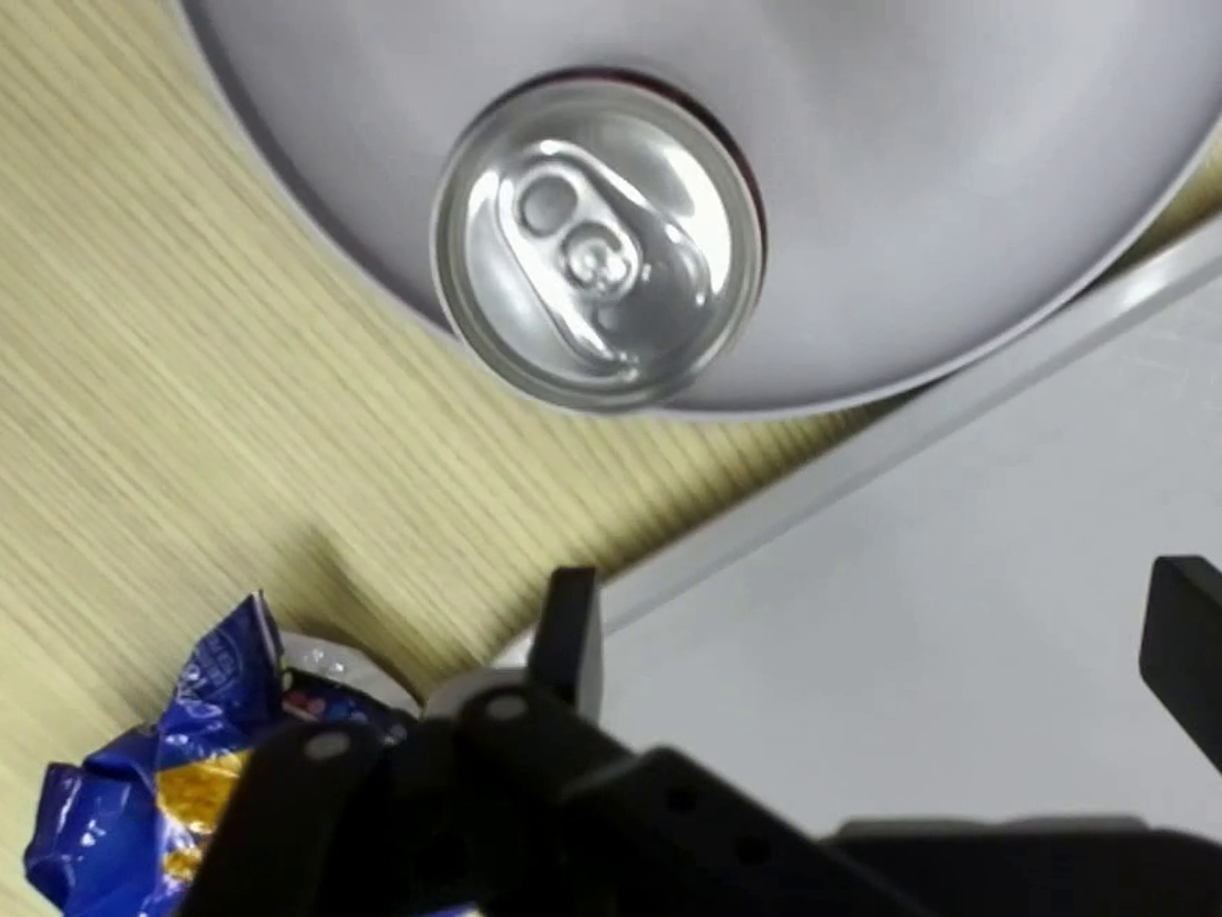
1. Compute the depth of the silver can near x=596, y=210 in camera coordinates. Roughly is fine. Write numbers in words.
one hundred sixty-three millimetres
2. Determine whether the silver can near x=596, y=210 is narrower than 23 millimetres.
no
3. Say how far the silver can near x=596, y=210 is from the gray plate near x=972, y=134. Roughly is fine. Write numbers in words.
one hundred thirty-five millimetres
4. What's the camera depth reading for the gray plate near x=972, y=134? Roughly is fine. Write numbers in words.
two hundred fifty-six millimetres
